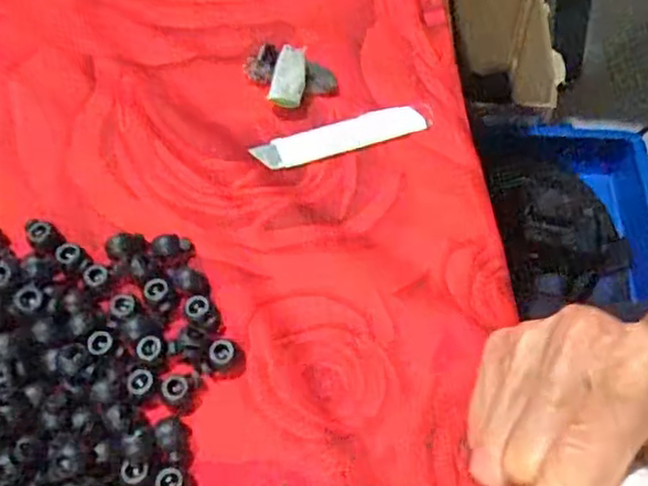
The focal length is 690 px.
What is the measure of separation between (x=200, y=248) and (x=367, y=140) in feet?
0.379

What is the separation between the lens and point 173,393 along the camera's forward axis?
321 millimetres

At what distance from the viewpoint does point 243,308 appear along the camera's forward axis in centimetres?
34.7

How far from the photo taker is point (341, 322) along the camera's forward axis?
34.2cm

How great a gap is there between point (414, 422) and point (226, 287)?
0.114 m

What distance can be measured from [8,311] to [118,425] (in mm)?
76

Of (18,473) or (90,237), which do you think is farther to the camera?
(90,237)

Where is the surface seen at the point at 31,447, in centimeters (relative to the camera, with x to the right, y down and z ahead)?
(-12.3, 8.6, 30.2)

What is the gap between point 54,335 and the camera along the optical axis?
33.1 centimetres

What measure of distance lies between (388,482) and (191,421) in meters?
0.094

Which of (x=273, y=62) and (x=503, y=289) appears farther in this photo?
(x=273, y=62)

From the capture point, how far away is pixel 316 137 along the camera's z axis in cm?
39.8

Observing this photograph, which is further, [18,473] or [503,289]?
[503,289]

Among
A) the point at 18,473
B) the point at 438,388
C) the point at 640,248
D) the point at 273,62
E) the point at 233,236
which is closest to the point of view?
the point at 18,473

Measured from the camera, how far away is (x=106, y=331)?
0.335m

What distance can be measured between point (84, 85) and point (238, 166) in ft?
0.380

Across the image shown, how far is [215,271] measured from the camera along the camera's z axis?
357 mm

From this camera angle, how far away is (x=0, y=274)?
0.337 metres

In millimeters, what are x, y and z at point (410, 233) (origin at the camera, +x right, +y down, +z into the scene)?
(47, -5, 366)

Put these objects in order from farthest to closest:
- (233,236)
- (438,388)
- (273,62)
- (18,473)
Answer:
(273,62) → (233,236) → (438,388) → (18,473)

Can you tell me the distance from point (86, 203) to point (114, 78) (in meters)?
0.085

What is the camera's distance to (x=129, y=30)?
0.442 meters

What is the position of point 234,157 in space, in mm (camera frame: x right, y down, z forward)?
(-50, -49, 389)
